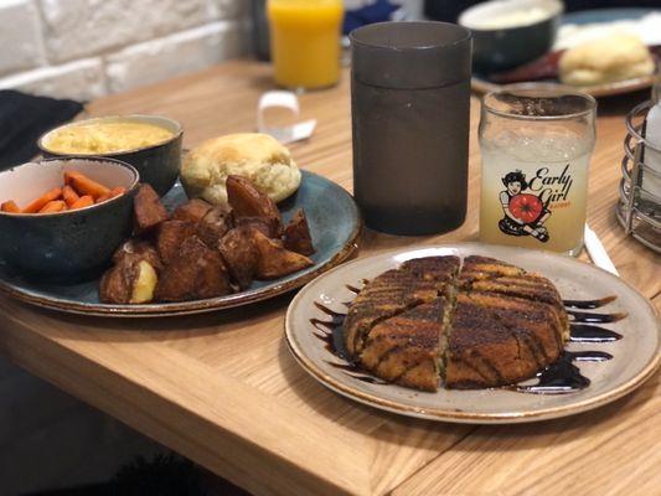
A gripper closing on the brown plastic tumbler at [412, 124] needs an opening of about 3.2 inches.
Taking its longest dimension, the pancake with sauce at [455, 324] measures about 5.3 inches.
Of the pancake with sauce at [455, 324] and the dark blue bowl at [143, 158], the one in front from the camera's view is the pancake with sauce.
From the lens, the brown plastic tumbler at [412, 124] is about 40.5 inches away.
The estimated width of the glass of orange juice at [536, 166] is 2.9 inches.
In the real world, the longest dimension of the dark blue bowl at [143, 158] is about 4.0 inches.
The dark blue bowl at [143, 158] lies at a distance from the brown plastic tumbler at [412, 124] of about 7.9 inches.
